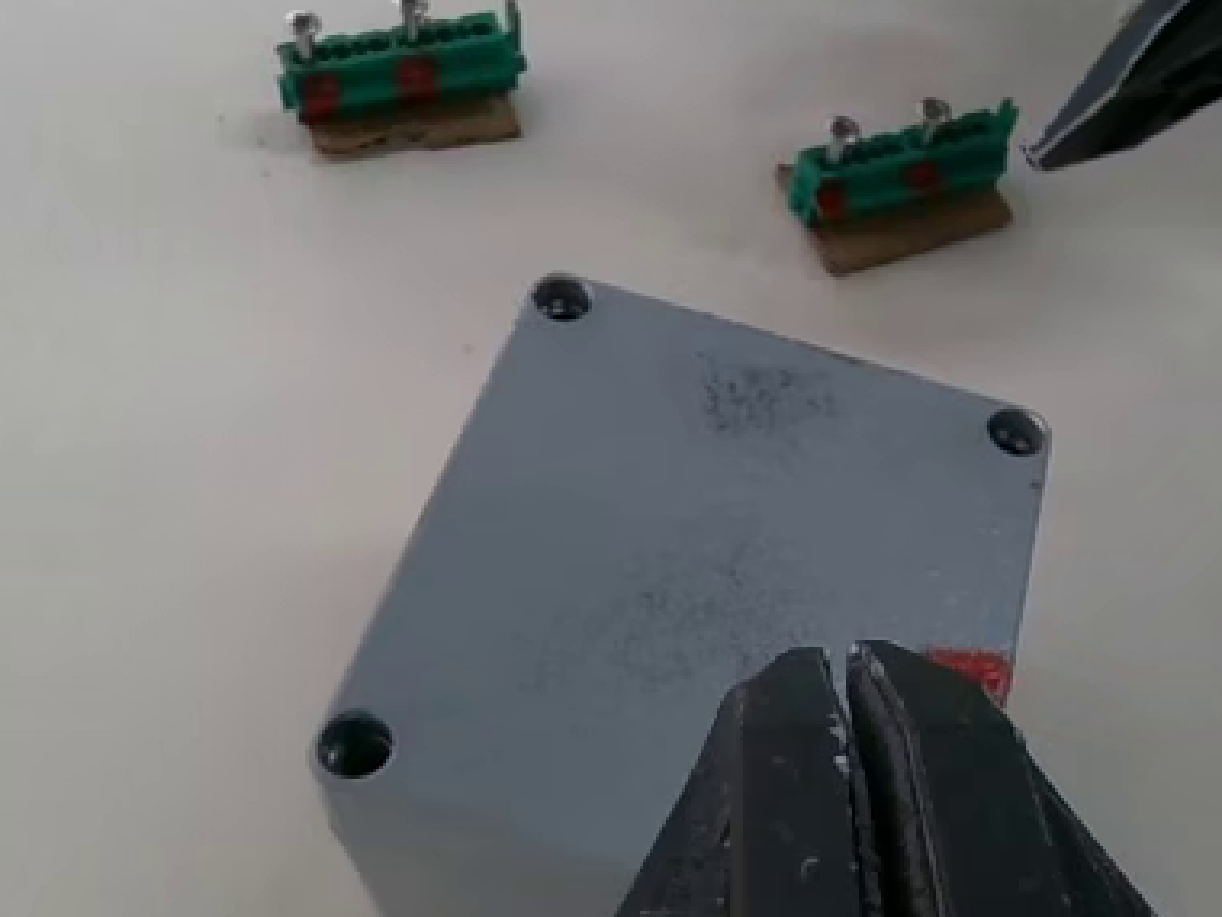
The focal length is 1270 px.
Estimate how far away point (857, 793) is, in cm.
7.4
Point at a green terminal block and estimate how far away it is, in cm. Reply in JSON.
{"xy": [850, 178], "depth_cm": 23.4}
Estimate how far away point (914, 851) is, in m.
0.069
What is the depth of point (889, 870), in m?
0.070
